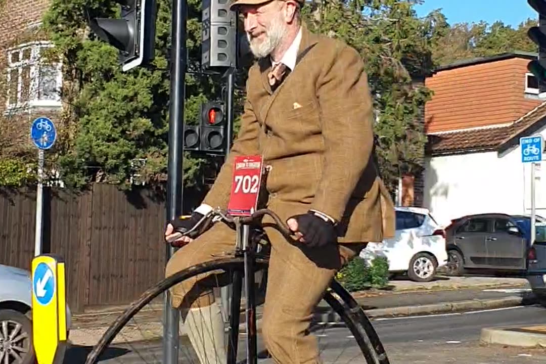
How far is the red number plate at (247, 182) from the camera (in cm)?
475.0
